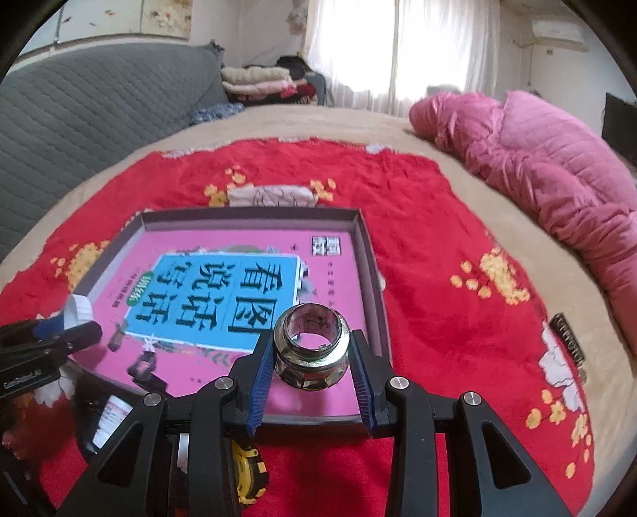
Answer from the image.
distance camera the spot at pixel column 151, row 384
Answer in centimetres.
About 14.5 centimetres from the camera.
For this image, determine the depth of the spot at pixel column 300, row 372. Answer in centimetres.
Around 10.8 centimetres.
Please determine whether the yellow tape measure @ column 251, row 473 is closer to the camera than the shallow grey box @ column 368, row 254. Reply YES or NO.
YES
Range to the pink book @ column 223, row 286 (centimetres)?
About 22.3 centimetres from the camera.
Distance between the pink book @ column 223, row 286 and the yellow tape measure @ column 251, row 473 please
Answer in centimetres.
Close to 16.5 centimetres.
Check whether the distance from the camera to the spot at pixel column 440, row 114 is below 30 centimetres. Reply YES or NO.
NO
